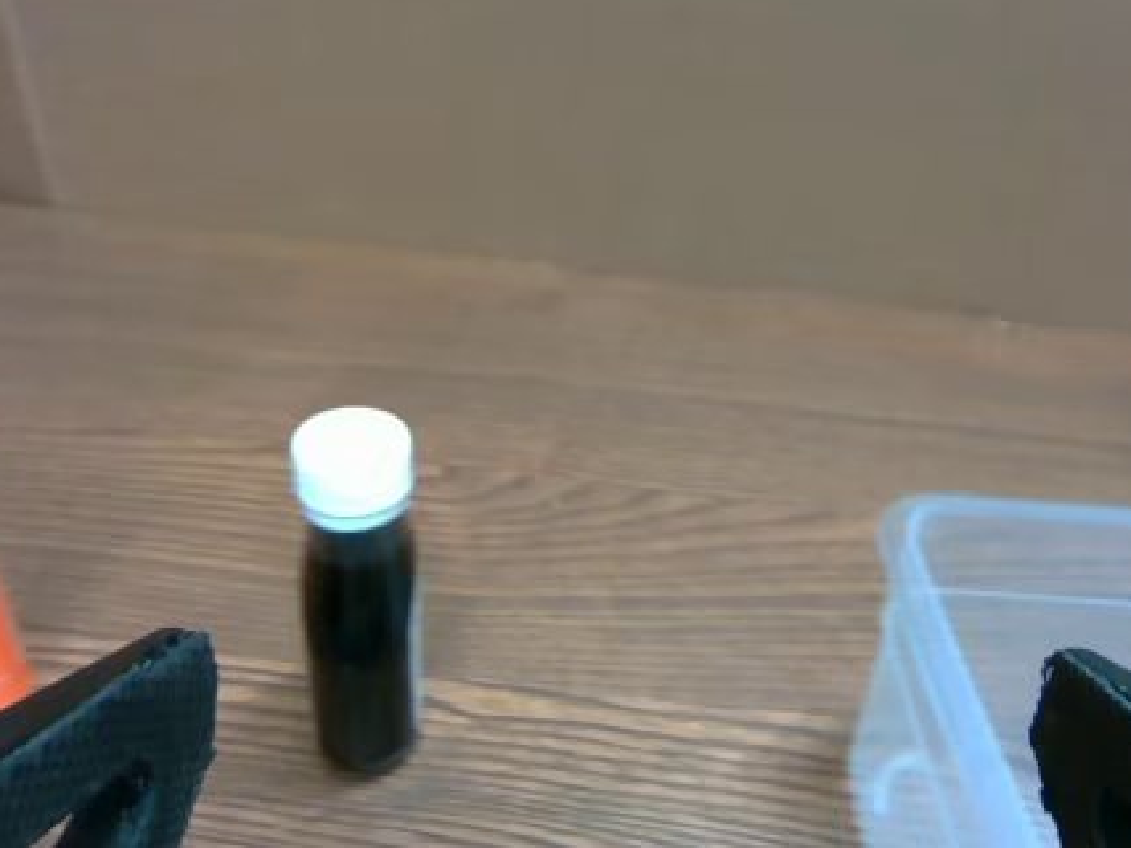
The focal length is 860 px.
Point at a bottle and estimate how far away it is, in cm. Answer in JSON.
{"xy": [350, 443], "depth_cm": 22.7}
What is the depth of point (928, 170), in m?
0.566
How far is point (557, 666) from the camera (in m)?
0.308
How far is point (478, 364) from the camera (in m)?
0.489
